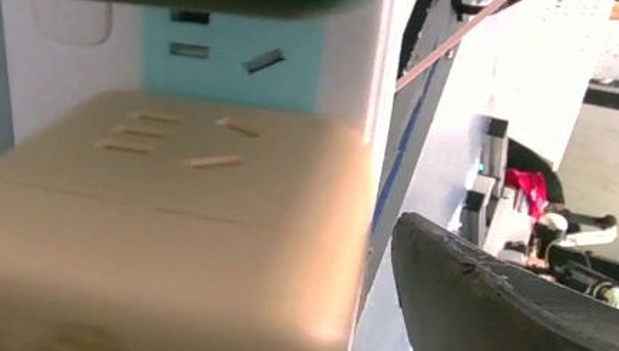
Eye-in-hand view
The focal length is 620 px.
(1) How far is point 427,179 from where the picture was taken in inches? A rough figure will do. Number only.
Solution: 24
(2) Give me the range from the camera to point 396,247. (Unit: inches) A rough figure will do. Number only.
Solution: 6
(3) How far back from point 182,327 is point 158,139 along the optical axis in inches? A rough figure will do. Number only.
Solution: 1
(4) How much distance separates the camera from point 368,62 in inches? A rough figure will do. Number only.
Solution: 4
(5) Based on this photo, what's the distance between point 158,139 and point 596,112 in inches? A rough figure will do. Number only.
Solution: 190
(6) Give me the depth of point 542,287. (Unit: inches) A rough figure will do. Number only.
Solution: 4
